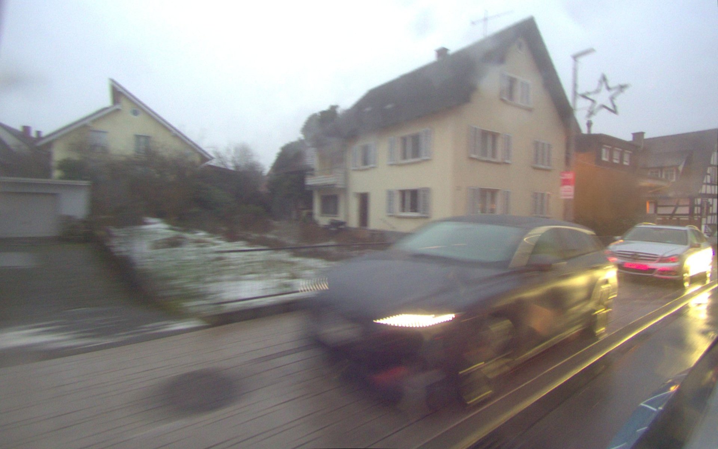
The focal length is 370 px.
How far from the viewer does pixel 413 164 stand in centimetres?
1696

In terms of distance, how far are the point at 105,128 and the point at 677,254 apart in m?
41.3

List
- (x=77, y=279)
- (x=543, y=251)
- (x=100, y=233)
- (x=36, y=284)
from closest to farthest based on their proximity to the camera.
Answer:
(x=543, y=251) → (x=36, y=284) → (x=77, y=279) → (x=100, y=233)

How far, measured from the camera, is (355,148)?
20935mm

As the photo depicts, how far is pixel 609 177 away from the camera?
21.3m

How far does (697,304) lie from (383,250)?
22.1 ft

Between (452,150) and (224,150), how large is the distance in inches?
919

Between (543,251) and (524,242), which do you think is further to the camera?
(543,251)

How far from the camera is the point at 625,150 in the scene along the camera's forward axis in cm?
2404

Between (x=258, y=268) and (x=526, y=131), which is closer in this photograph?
(x=258, y=268)

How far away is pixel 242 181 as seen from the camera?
107ft

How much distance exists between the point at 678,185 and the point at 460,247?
33.6m

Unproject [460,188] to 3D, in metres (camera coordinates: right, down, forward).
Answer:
(4.36, -1.23, 15.19)

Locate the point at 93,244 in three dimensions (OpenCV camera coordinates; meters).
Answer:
(-11.00, 0.99, 15.65)

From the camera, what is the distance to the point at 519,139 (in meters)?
17.3

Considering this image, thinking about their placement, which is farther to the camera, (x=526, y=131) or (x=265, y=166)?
(x=265, y=166)

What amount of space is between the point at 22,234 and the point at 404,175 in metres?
18.7

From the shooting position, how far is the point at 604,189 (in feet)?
72.1

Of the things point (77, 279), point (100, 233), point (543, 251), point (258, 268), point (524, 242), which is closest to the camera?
point (524, 242)

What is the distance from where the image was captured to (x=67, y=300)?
7.58 meters

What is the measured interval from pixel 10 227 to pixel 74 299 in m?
14.7

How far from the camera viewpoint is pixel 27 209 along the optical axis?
18157mm

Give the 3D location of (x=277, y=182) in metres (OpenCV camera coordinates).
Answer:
(-6.16, -2.92, 29.71)
